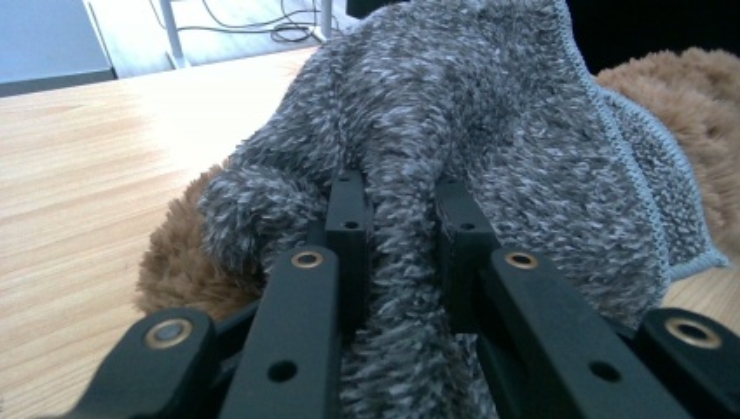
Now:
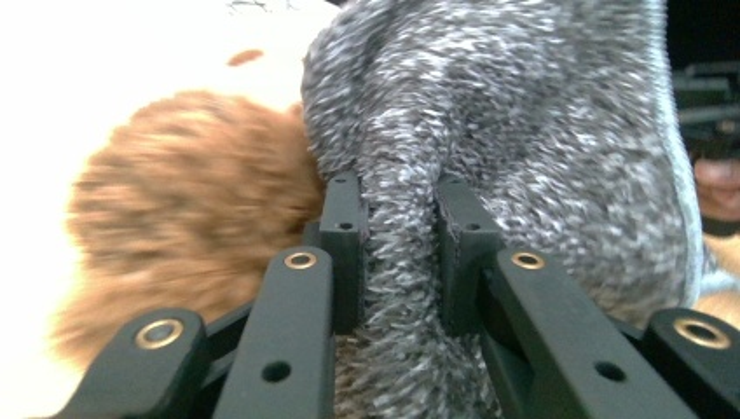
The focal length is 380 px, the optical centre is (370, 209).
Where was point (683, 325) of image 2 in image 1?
on the gripper
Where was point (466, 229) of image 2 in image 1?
moved
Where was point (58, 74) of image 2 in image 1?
[127, 123]
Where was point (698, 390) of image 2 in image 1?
on the gripper
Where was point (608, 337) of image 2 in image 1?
on the gripper
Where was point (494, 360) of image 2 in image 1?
on the gripper
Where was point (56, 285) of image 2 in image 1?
hidden
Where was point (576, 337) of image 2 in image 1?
on the gripper
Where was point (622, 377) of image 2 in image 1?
on the gripper
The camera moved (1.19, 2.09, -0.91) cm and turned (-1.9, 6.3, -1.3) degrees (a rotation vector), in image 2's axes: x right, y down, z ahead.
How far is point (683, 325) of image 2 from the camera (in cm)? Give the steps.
In image 1: it moves with the camera, so can't triangulate
Depth by eye ≈ 6.0 cm
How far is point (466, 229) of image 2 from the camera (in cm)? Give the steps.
In image 1: it moved, so can't triangulate
Depth by eye ≈ 8.1 cm
